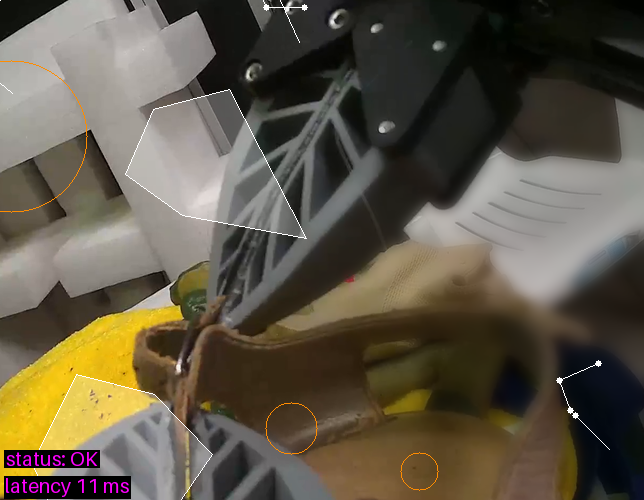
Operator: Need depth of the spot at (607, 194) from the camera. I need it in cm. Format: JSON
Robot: {"value_cm": 100.5}
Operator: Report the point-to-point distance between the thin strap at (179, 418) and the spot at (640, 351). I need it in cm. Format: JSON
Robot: {"value_cm": 134.0}
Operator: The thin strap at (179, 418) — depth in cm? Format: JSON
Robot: {"value_cm": 10.6}
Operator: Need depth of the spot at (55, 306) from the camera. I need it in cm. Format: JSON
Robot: {"value_cm": 110.8}
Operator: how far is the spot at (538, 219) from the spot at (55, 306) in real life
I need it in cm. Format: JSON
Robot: {"value_cm": 103.1}
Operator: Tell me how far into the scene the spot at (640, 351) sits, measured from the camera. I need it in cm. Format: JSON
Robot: {"value_cm": 120.4}
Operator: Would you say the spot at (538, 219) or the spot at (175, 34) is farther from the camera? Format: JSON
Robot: {"value": "spot at (538, 219)"}
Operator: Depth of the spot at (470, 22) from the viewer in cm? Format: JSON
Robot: {"value_cm": 10.3}
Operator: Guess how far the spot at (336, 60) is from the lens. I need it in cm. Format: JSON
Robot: {"value_cm": 12.6}
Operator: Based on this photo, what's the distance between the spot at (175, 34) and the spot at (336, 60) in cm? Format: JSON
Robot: {"value_cm": 80.3}
